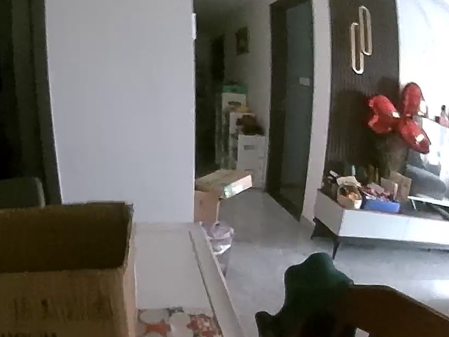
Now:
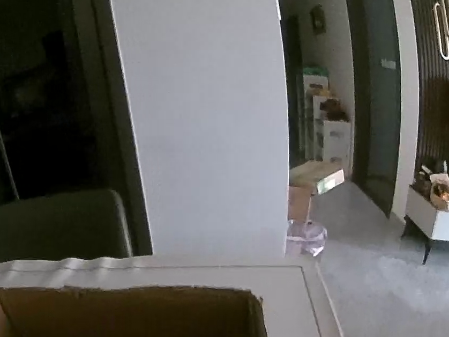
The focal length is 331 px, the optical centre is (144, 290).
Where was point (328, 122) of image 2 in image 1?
[243, 136]
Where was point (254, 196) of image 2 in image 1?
[162, 197]
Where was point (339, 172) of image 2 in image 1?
[247, 178]
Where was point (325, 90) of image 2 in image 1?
[243, 107]
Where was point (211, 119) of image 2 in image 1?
[124, 128]
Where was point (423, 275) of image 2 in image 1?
hidden
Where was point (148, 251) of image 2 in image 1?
hidden
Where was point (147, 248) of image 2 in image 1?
hidden
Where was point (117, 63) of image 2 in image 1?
[45, 77]
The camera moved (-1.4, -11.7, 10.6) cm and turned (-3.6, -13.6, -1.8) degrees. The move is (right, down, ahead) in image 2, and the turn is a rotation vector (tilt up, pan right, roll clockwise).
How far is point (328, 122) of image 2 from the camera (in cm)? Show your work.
Match in image 1: (243, 136)
Lens distortion: too large to triangulate
Estimated depth ≈ 257.3 cm
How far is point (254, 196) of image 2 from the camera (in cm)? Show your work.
Match in image 1: (162, 197)
Lens distortion: too large to triangulate
Estimated depth ≈ 124.3 cm
